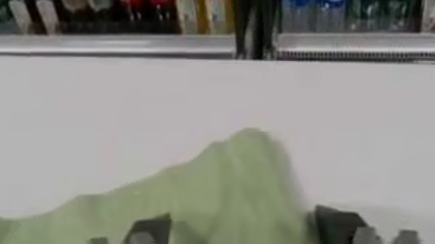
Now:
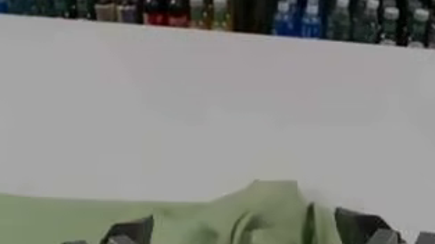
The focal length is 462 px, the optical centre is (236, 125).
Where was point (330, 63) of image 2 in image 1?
[419, 126]
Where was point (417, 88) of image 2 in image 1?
out of view
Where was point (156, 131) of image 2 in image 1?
out of view
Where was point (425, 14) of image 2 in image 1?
out of view
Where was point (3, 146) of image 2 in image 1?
out of view
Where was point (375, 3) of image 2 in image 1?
out of view
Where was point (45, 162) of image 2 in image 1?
out of view
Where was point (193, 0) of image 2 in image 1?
out of view
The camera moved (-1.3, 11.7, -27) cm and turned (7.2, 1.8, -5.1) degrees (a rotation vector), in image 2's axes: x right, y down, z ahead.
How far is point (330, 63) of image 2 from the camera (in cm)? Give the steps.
Same point in image 1: (419, 126)
Lens distortion: small
Without the rotation = (419, 126) rotated by (-7.2, -1.8, 5.1) degrees = (401, 200)
Disparity in y = 200 - 63 = 137 px
Pixels from centre = 200 - 125 = 75 px
Depth = (focal length * move down - pixels from centre * move ahead) / disparity = (462 * 11.7 - 75 * (-27)) / 137 = (5405.4 - (-2025)) / 137 = 7430.4 / 137 = 54.2 cm
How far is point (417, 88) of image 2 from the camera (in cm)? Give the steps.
Same point in image 1: out of view, so can't triangulate
Depth ~ 49.4 cm
